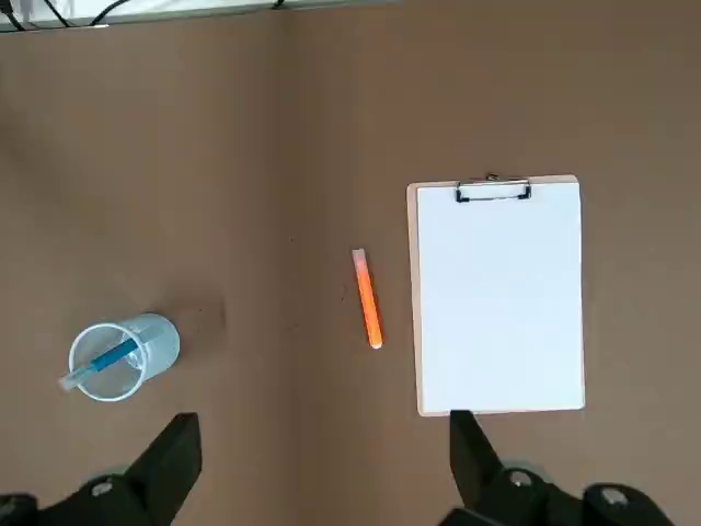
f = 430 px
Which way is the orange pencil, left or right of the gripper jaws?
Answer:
For the orange pencil, it's right.
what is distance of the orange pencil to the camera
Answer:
I'd estimate 0.557 meters.
